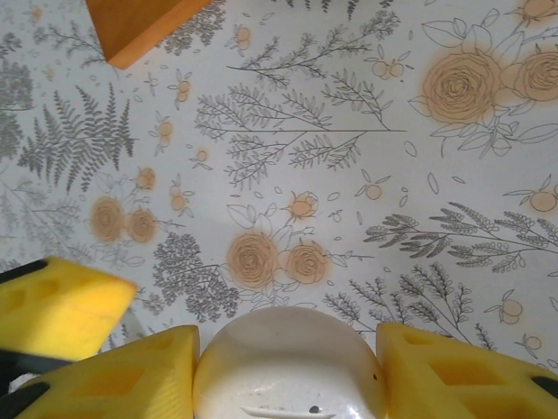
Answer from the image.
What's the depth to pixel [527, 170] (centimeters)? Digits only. 18.8
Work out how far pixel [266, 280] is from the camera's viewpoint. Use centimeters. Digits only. 25.0
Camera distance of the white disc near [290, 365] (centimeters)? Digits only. 7.7
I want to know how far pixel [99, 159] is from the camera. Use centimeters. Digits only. 31.6
